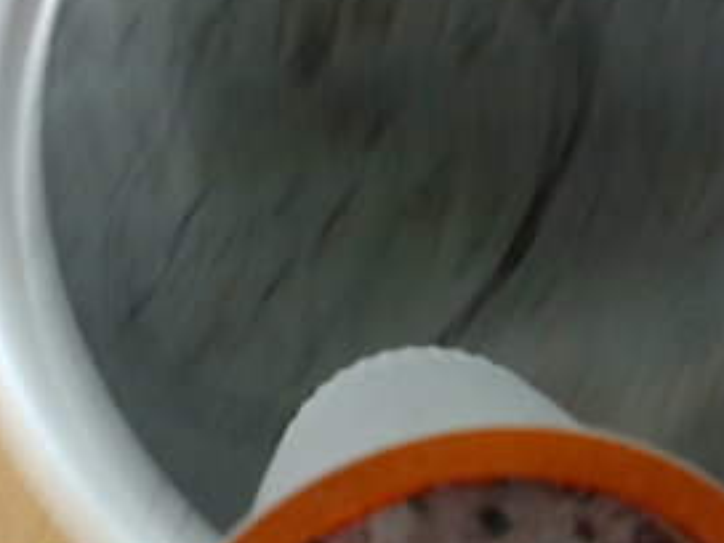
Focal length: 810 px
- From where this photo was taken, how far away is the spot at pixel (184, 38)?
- Roughly 15.5 cm from the viewpoint.
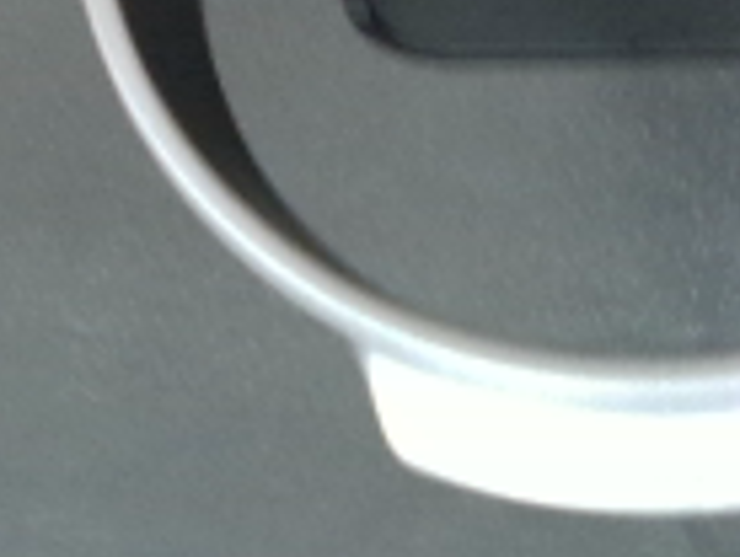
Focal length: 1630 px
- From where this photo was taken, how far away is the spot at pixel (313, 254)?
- Roughly 16.5 cm from the viewpoint.
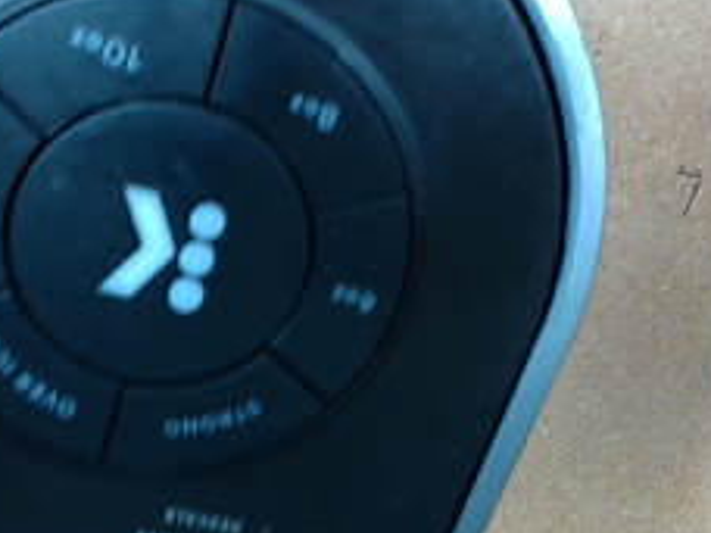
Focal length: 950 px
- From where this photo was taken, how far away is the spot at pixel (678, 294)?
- Roughly 49.7 cm from the viewpoint.
